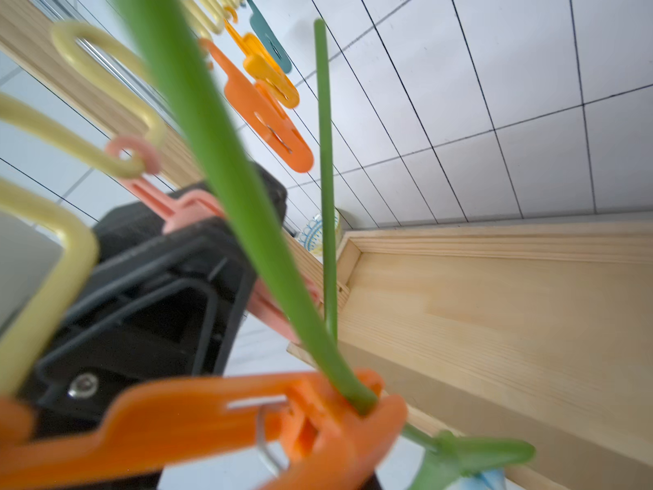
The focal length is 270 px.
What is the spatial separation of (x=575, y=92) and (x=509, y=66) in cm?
6.6

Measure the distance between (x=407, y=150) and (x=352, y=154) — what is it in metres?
0.10

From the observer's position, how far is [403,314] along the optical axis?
0.41m

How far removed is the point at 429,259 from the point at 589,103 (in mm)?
247

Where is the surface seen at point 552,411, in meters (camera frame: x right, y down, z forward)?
(0.208, 0.143, 0.248)

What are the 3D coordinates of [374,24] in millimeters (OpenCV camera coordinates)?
(53, -228, 303)

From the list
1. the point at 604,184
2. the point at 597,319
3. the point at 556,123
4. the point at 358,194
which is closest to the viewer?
the point at 597,319

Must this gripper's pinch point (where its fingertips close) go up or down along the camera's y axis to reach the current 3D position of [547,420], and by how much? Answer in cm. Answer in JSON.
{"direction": "down", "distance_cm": 9.9}

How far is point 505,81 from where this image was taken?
0.28 meters

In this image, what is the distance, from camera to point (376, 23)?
0.982 ft

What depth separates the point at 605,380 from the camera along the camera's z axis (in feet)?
0.78

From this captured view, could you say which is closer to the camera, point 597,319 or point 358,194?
point 597,319

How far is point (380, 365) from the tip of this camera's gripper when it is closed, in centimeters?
31.9

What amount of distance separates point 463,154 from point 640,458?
316 millimetres

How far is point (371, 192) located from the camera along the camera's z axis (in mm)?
521

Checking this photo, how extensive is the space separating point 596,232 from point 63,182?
823 mm

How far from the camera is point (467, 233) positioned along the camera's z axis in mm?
365

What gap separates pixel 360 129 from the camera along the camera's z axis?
1.379 ft

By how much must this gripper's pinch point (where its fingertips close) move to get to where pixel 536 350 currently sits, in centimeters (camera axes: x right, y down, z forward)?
(21.7, 5.1, 18.7)

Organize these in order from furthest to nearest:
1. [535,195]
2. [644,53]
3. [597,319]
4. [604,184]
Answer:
[535,195]
[604,184]
[597,319]
[644,53]

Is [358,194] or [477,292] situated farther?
[358,194]

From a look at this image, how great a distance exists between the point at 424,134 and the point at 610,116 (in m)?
0.18

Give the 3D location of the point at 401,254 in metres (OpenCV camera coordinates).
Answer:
(0.132, 0.015, 0.481)

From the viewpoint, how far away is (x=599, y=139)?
0.28 m

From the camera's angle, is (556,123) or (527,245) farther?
(527,245)

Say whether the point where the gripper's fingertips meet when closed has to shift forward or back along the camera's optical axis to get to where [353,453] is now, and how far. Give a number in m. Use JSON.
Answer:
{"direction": "back", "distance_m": 0.040}

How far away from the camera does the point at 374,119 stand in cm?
39.5
